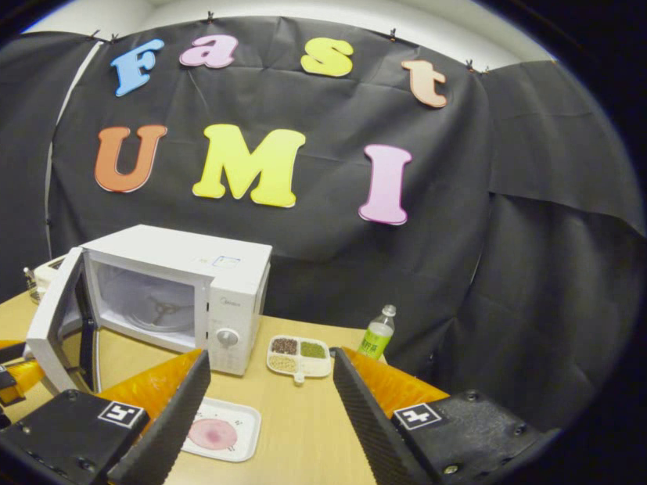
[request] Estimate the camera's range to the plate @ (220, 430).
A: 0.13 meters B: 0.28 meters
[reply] B: 0.28 meters
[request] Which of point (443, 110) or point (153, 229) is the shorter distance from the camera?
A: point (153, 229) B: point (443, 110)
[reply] A: point (153, 229)
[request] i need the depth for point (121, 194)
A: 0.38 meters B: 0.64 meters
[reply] B: 0.64 meters
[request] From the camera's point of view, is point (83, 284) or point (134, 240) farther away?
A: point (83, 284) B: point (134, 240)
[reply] B: point (134, 240)
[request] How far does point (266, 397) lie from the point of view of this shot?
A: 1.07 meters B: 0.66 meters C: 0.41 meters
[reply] C: 0.41 meters
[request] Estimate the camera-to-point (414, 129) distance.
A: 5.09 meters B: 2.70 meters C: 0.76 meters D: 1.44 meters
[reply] C: 0.76 meters
